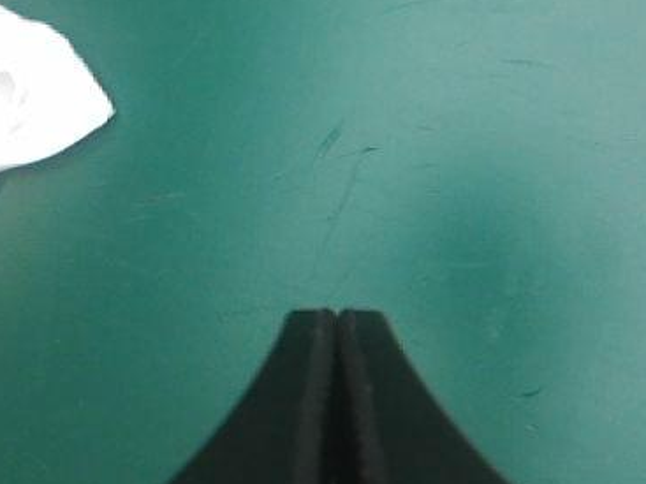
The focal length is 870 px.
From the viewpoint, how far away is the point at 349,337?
11.0 centimetres

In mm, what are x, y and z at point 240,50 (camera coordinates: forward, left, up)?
(290, 28, 65)

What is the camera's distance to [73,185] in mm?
305

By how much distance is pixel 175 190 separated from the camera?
29.8cm

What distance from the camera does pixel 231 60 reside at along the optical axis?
29.1 cm

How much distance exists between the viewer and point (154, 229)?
0.300m

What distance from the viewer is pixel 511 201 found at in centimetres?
27.8

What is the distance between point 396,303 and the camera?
0.940ft

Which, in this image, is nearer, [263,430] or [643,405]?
[263,430]

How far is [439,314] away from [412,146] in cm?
5.5

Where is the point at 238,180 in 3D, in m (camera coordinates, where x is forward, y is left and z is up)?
(0.294, 0.029, 0.021)

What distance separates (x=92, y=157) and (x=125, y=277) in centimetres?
4.3

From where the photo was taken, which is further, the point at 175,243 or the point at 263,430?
the point at 175,243

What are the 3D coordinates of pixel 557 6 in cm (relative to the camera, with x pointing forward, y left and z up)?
(27.1, -7.5, 7.5)

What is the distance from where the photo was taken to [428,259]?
0.930 feet

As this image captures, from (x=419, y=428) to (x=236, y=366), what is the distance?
0.213 meters

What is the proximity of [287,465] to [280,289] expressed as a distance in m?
0.211

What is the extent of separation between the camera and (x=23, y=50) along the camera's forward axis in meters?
0.298

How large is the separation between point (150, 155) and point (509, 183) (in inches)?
4.79

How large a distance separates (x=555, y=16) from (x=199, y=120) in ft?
0.401
